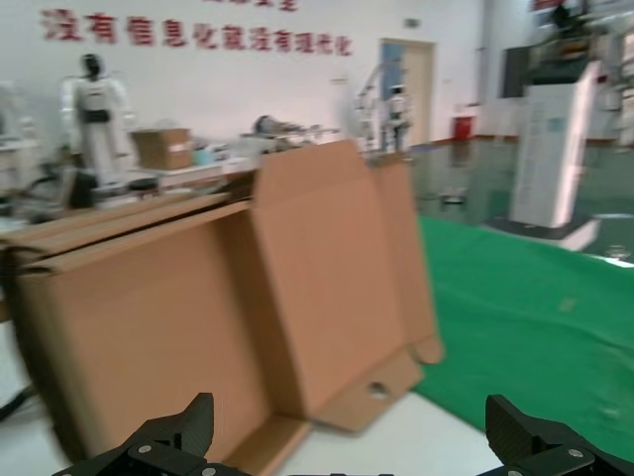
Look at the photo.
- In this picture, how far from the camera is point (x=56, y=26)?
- about 11.0 ft
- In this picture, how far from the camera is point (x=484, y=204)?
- about 11.8 ft
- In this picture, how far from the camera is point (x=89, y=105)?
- about 10.8 ft
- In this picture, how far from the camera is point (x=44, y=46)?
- about 10.9 ft
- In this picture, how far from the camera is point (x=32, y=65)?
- about 10.8 ft
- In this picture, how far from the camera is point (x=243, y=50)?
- about 14.2 ft
